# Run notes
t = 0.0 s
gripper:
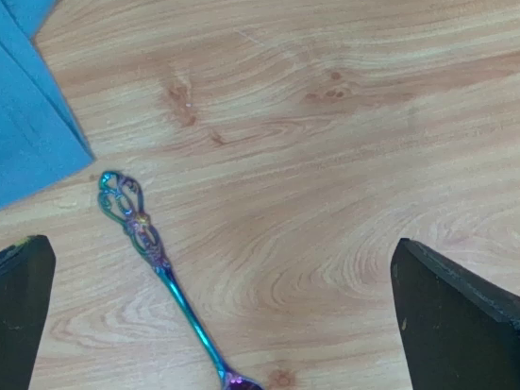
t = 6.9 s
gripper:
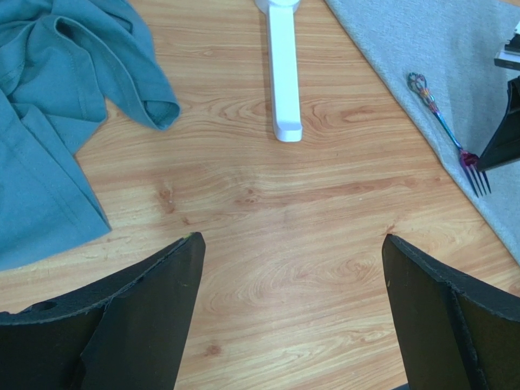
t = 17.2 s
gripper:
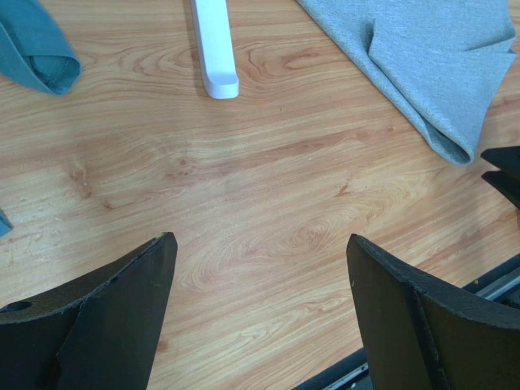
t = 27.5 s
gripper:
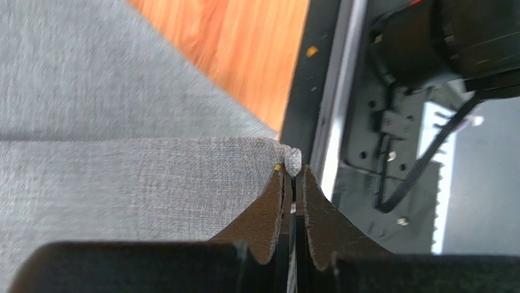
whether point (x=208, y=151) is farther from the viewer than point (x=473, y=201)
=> no
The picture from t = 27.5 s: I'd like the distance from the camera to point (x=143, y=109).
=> around 0.211m
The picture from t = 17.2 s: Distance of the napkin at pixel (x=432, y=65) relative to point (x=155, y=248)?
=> around 0.495m
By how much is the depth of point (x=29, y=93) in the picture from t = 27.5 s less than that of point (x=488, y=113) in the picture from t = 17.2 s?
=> 0.342m
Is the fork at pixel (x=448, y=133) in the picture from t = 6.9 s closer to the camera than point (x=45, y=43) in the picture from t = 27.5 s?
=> no
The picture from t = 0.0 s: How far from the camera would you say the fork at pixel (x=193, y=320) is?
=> around 0.349m
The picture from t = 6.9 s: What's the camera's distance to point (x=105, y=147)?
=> around 0.372m
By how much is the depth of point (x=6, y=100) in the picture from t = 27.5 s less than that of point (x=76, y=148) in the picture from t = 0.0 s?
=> 0.145m
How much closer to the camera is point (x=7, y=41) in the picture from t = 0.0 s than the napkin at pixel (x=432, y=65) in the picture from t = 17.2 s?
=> 0.140m
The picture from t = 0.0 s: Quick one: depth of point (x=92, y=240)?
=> around 0.352m
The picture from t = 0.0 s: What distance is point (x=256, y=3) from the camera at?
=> around 0.362m
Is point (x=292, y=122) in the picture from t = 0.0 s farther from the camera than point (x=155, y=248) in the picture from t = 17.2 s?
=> yes
